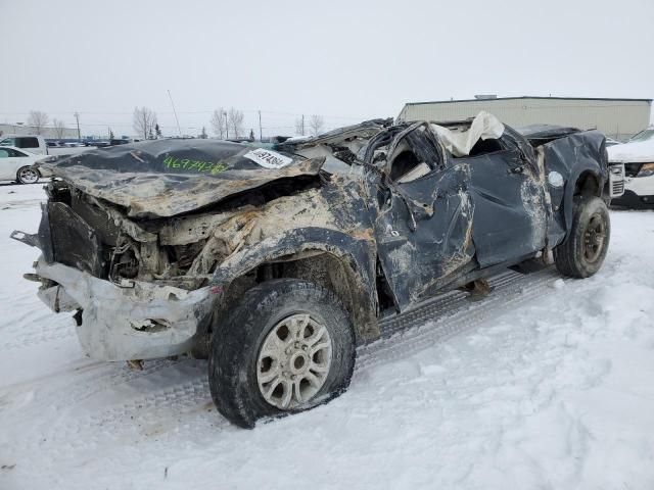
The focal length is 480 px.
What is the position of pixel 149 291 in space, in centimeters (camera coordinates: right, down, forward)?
(-93, 24, 251)

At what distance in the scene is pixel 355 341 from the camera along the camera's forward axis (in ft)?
10.1

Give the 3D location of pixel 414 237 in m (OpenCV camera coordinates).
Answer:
(0.62, -0.05, 3.39)

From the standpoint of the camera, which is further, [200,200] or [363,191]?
[363,191]

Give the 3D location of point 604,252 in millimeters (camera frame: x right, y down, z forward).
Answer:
(3061, 85, 5293)

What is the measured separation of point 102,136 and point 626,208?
169 feet

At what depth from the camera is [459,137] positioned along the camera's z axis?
4.21 meters

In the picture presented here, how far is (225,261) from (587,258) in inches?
167

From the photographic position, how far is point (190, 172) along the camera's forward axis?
10.0 feet

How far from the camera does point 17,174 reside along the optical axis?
58.4 ft

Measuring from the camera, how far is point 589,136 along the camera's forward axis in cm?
539

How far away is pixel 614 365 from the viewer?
3176 mm

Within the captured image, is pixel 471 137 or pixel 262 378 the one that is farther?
pixel 471 137

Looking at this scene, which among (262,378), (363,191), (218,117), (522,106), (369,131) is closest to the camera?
(262,378)

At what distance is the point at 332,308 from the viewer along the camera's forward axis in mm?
2936

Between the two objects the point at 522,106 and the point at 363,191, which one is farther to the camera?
the point at 522,106

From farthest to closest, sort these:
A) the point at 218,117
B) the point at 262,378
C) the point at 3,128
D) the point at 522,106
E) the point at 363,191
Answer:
the point at 218,117
the point at 3,128
the point at 522,106
the point at 363,191
the point at 262,378

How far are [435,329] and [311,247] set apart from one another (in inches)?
66.7

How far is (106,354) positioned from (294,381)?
1.04 metres

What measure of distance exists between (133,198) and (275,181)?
87 centimetres

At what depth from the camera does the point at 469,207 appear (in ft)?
12.5

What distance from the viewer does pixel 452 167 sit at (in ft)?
12.5

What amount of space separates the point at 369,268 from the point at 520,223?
1833 mm
